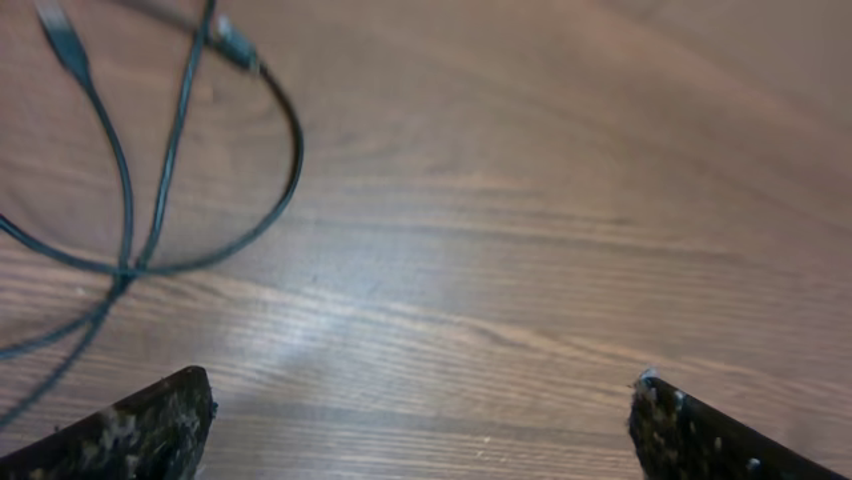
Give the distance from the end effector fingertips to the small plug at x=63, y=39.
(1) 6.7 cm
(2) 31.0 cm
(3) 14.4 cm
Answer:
(2) 31.0 cm
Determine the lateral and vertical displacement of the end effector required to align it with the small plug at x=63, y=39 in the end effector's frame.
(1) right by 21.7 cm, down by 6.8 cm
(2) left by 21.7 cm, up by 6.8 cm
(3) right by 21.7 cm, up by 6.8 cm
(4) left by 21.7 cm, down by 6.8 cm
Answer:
(2) left by 21.7 cm, up by 6.8 cm
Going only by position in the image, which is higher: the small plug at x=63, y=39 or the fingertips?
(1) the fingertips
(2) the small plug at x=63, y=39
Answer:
(2) the small plug at x=63, y=39
